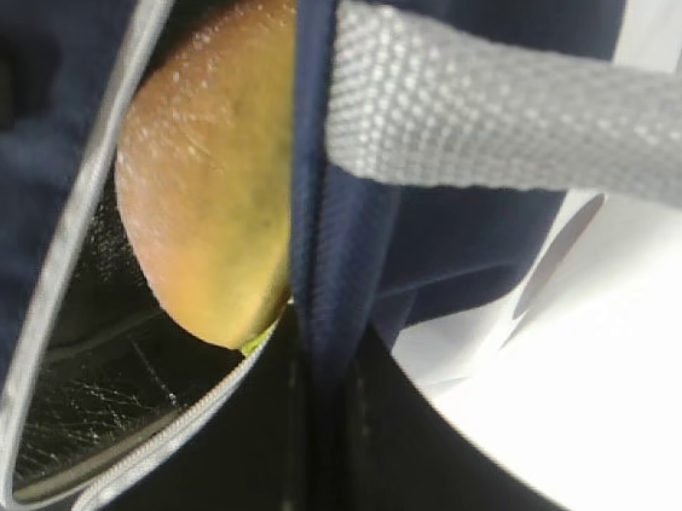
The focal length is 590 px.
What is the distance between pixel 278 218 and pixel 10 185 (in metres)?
0.06

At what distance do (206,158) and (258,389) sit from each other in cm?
6.5

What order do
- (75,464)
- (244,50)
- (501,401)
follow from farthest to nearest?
1. (501,401)
2. (75,464)
3. (244,50)

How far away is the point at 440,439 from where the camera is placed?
7.5 cm

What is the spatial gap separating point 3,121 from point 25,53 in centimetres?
1.6

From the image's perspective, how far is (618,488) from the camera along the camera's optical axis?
251mm

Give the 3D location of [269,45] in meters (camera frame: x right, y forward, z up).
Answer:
(-0.015, 0.124, 0.045)

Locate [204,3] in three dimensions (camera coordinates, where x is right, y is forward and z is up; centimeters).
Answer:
(-2.9, 12.4, 5.4)

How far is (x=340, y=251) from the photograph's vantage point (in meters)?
0.09

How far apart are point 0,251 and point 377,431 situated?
0.360 ft

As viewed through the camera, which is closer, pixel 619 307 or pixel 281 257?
pixel 281 257

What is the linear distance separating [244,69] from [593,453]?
0.22 metres

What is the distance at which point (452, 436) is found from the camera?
0.08 meters

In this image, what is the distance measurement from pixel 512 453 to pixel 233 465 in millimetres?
237

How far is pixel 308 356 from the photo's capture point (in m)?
0.10

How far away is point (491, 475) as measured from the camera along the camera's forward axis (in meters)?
0.07

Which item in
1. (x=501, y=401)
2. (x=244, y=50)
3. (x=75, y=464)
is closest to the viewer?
(x=244, y=50)

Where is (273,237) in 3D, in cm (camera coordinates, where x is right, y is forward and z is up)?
(-1.6, 14.2, 0.4)

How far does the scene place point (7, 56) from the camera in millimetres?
121

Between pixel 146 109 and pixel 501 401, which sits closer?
pixel 146 109

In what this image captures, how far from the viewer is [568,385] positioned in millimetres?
261

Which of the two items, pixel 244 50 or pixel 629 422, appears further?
pixel 629 422

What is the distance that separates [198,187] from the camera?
136 millimetres
